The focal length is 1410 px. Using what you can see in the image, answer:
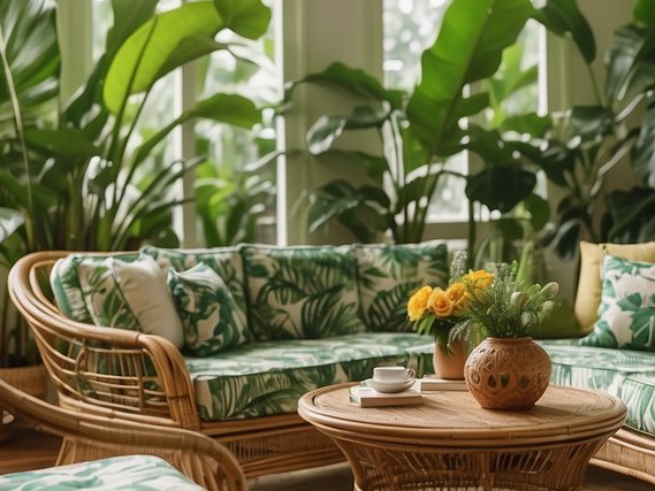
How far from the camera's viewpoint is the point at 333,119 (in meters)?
6.55

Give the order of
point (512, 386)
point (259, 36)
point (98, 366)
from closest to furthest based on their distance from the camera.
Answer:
point (512, 386) < point (98, 366) < point (259, 36)

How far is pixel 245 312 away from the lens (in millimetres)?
5472

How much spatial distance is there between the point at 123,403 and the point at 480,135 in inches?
89.3

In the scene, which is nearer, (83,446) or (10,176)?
(83,446)

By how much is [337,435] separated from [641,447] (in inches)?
43.5

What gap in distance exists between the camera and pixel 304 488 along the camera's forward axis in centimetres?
523

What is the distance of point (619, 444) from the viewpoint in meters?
4.63

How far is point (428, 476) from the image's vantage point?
4.10 metres

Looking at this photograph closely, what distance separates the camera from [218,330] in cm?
519

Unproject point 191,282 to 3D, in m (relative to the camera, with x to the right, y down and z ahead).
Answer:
(-0.50, 0.14, 5.21)

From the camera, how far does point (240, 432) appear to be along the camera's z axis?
4.82 metres

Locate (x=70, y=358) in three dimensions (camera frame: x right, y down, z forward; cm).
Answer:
(-90, 40, 499)

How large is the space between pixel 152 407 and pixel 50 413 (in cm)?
153

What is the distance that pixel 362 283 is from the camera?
571 centimetres

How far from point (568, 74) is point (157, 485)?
440 centimetres

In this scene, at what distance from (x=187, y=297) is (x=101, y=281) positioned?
326 mm

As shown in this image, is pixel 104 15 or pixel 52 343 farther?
pixel 104 15

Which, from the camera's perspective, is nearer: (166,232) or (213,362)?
(213,362)

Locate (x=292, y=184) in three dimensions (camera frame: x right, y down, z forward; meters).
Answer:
(-0.16, -0.29, 6.80)

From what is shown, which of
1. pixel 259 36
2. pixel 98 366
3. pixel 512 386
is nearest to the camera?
pixel 512 386

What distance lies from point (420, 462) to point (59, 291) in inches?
63.5

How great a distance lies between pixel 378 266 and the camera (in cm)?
574
